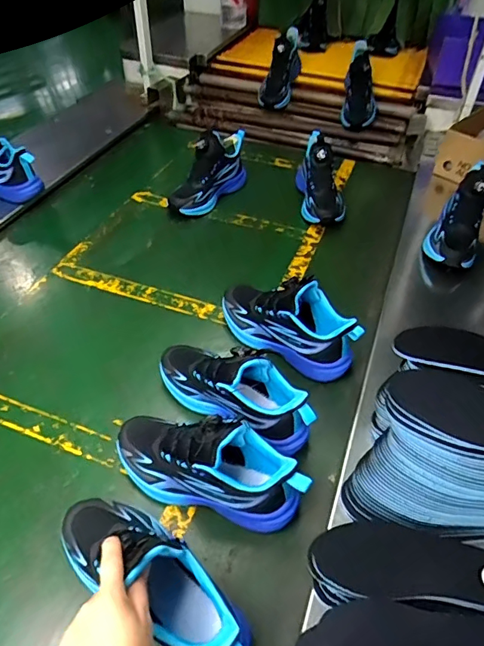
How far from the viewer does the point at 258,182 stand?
48.29 inches

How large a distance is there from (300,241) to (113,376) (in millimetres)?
478

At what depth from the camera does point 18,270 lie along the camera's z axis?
882mm

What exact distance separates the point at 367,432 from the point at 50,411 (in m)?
0.45

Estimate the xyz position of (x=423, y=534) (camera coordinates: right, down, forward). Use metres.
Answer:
(0.199, 0.232, 0.514)

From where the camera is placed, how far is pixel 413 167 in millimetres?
1273

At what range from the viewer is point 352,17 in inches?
57.94

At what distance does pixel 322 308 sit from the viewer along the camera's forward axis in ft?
2.34

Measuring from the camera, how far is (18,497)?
583mm

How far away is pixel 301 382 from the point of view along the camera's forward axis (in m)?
0.75

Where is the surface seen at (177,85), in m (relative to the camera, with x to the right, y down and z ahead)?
(-0.195, -0.713, 1.404)

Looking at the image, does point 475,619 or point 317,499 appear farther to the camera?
point 317,499

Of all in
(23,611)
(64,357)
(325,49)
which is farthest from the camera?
(325,49)

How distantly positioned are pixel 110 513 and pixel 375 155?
106.3cm

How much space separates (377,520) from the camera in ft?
1.76

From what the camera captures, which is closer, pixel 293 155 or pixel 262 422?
pixel 262 422

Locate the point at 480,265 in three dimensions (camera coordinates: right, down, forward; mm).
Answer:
(573, -138, 1122)

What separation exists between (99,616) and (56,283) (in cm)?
63.7

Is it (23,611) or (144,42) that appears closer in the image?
(23,611)

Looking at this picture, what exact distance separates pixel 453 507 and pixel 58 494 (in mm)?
464

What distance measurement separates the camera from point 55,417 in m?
0.67

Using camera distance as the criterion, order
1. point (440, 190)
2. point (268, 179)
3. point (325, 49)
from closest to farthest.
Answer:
point (440, 190), point (268, 179), point (325, 49)

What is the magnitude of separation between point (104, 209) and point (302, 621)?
2.905ft
